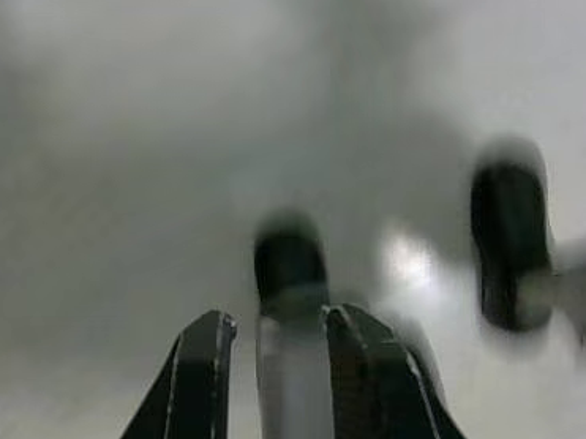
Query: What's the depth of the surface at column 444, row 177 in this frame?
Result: About 65.0 centimetres.
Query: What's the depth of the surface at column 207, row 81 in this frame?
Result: About 62.0 centimetres.
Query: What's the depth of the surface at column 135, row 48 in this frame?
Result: About 61.1 centimetres.
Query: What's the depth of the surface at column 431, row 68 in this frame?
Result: About 63.4 centimetres.
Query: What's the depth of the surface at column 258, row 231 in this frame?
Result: About 64.3 centimetres.
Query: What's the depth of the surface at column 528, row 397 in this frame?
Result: About 69.4 centimetres.
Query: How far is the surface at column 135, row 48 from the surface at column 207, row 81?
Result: 7.5 centimetres or so.
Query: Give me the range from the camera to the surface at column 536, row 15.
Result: Maybe 63.4 centimetres.
